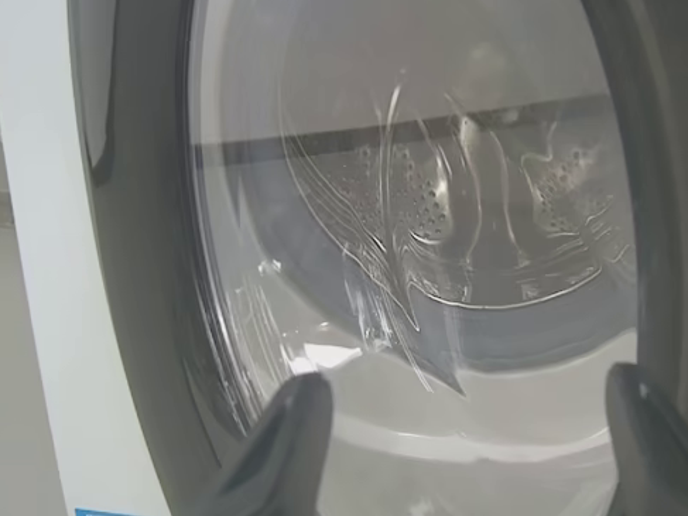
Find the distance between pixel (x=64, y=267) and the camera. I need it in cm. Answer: roughly 48.2 centimeters
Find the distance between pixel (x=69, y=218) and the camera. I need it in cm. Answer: roughly 46.3 centimeters
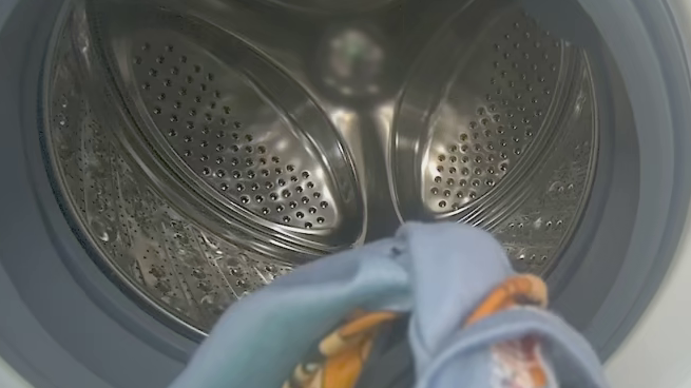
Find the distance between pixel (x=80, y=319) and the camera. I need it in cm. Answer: roughly 28.1 centimeters
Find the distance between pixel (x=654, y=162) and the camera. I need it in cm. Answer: roughly 19.9 centimeters
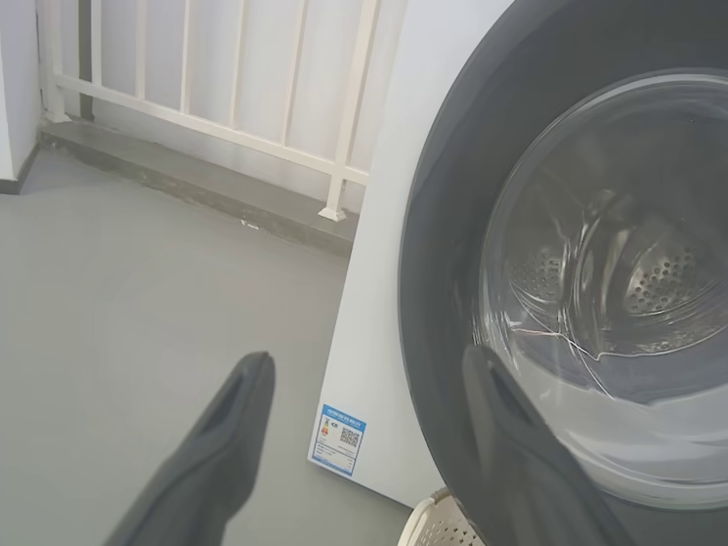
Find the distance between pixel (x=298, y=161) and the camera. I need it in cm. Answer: roughly 142.2 centimeters
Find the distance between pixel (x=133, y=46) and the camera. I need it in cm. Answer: roughly 145.3 centimeters
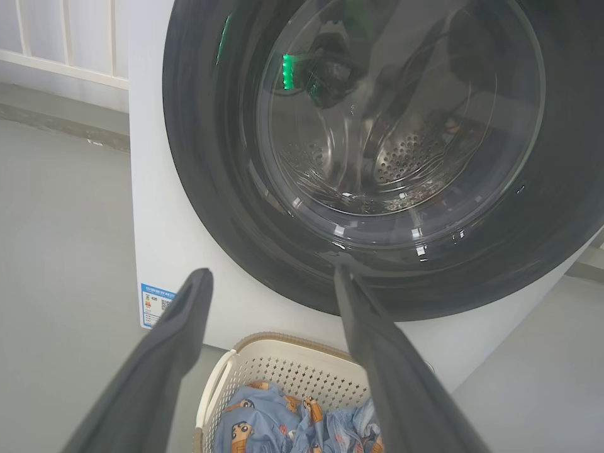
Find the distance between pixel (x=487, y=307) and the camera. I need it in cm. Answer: roughly 45.2 centimeters
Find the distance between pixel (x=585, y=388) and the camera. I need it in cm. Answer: roughly 74.5 centimeters
